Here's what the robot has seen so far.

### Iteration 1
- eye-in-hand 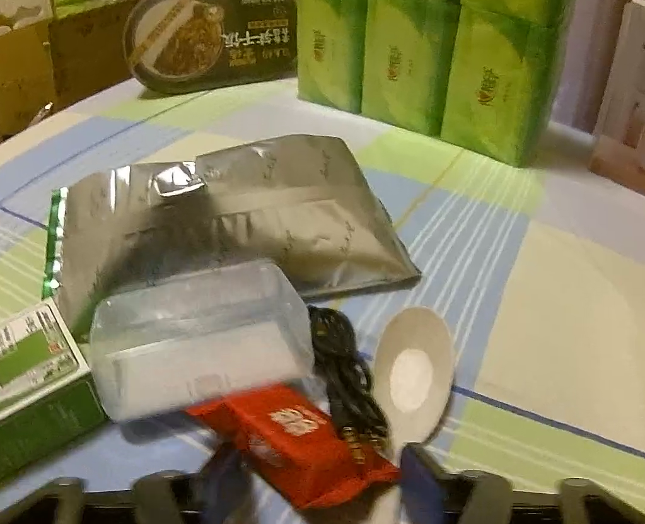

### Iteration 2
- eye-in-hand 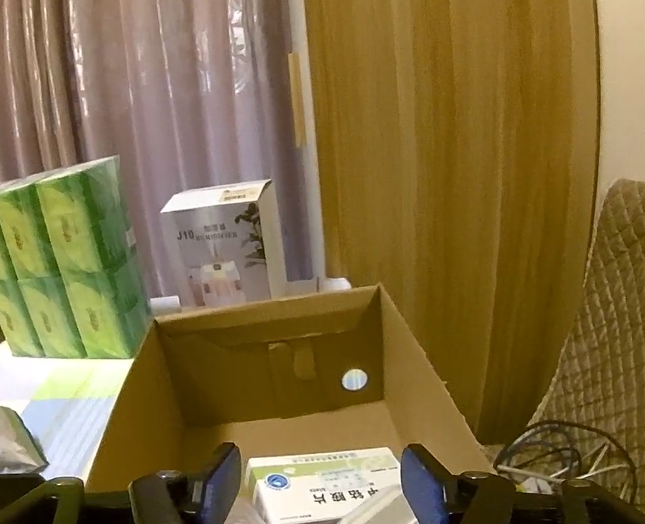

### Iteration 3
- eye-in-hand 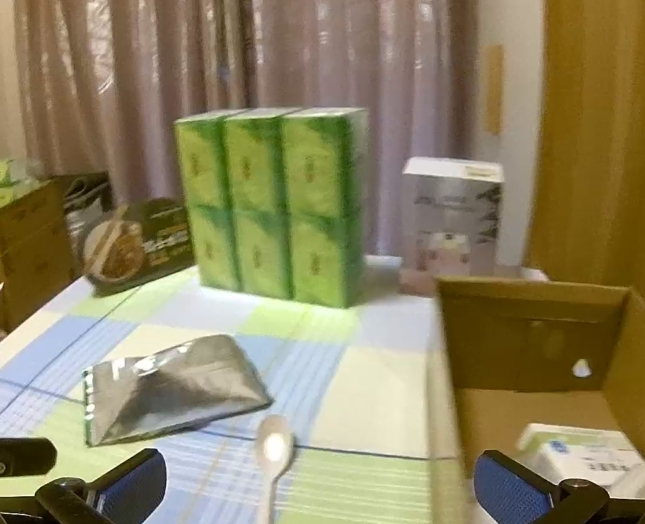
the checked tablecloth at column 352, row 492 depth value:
348 millimeters
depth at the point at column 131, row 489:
87 millimeters
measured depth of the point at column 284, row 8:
1420 millimeters
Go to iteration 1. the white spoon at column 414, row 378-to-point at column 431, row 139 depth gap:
226 millimeters
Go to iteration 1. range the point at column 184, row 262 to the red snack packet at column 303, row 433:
97 millimeters
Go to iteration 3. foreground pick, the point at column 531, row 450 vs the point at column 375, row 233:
the point at column 531, row 450
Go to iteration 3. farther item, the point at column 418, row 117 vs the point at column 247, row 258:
the point at column 418, row 117
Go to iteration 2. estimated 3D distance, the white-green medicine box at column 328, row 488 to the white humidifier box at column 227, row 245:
361 millimeters
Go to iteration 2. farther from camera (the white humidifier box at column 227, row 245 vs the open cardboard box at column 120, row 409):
the white humidifier box
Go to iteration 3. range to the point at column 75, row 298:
690 millimeters
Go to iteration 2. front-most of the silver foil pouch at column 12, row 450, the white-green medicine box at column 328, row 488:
the white-green medicine box
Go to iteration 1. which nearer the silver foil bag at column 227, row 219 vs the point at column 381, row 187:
the silver foil bag at column 227, row 219
